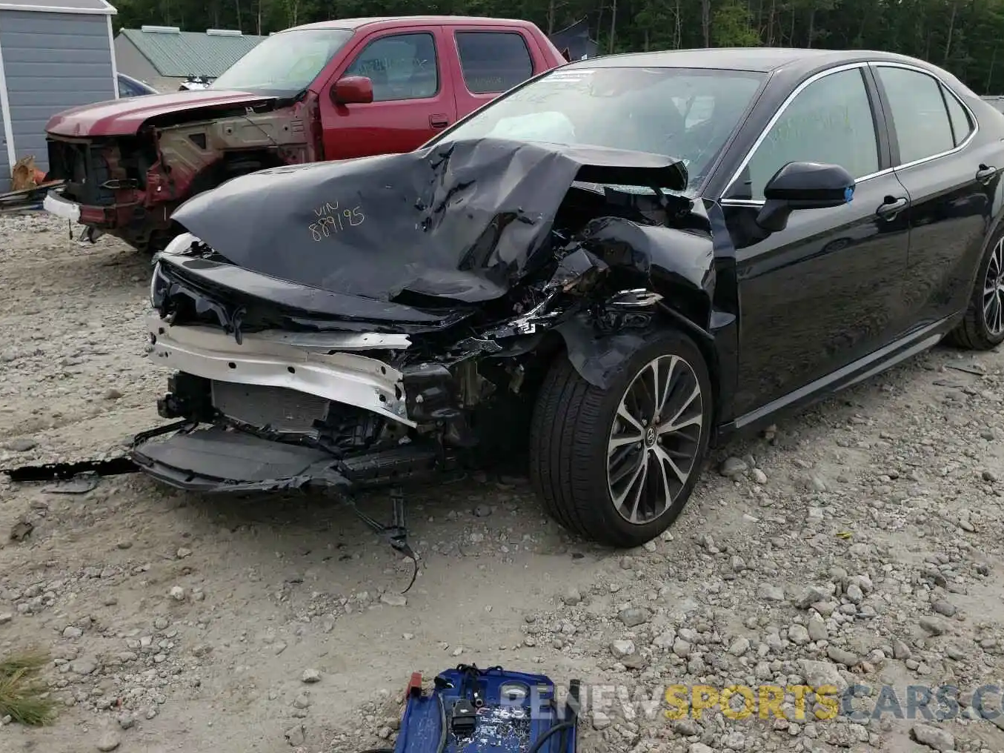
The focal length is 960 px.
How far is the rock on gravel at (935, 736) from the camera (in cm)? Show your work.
Opposite edges: (911, 727), (955, 747)
Real size: about 12.6 cm
Apparent size = sqrt((955 - 911)^2 + (747 - 727)^2) = 48 px
Distance = focal length * real size / apparent size = 960 * 12.6 / 48 = 252.0 cm
